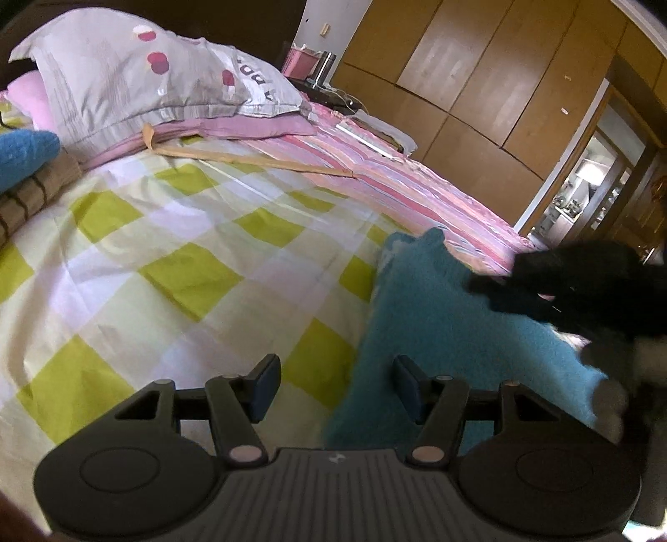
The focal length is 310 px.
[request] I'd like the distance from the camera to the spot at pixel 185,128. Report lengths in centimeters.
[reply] about 35.1 centimeters
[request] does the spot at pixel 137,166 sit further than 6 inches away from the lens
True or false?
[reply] true
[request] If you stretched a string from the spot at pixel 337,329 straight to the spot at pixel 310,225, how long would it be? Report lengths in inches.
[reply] about 5.5 inches
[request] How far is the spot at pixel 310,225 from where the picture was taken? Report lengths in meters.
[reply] about 0.316 meters
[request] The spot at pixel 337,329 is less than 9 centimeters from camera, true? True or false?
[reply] false
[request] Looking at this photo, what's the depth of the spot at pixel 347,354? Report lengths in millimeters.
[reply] about 203 millimeters
